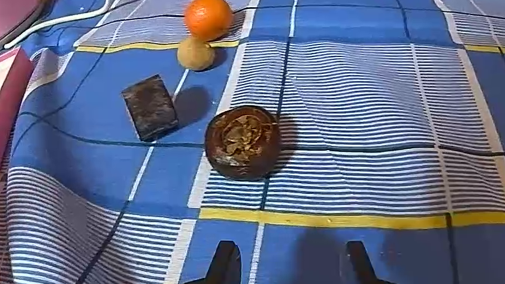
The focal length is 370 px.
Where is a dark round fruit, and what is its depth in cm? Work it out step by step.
Pixel: (242, 142)
Edges: (204, 142), (281, 142)
Apparent size = 281 - 204 = 77 px
Actual size ≈ 4.1 cm
Distance = focal length × actual size / apparent size = 370 × 4.1 / 77 = 19.7 cm
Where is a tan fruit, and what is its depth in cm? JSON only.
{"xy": [195, 54], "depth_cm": 25.6}
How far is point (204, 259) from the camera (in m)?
0.167
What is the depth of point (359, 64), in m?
0.253
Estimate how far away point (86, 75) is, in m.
0.278
